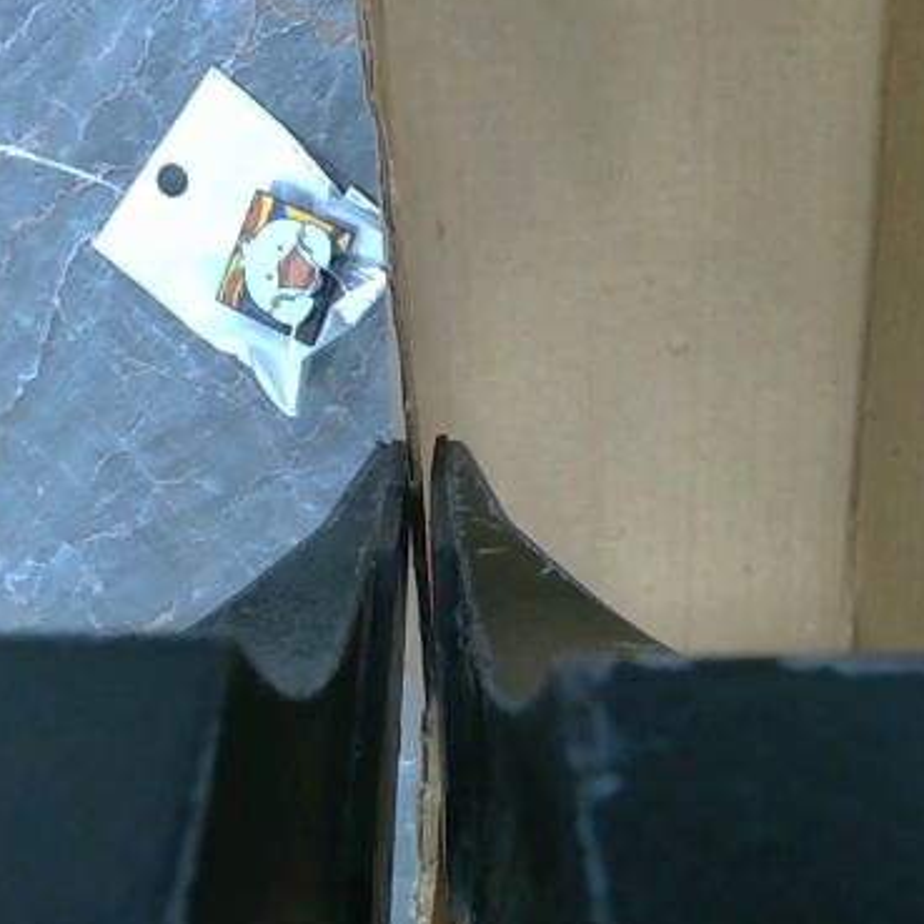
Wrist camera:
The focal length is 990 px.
Input: Quick one: depth of the small white paper slip @ column 234, row 229 (millimetres)? Tell me briefly.
Output: Roughly 222 mm from the viewpoint.
Input: Quick one: depth of the plain brown cardboard paper box @ column 792, row 58 (millimetres)? Tell me briefly.
Output: Roughly 155 mm from the viewpoint.
Input: I'm about to grab the small white paper slip @ column 234, row 229. How wide is it (millimetres)? Tell me briefly.
Output: 61 mm, roughly.
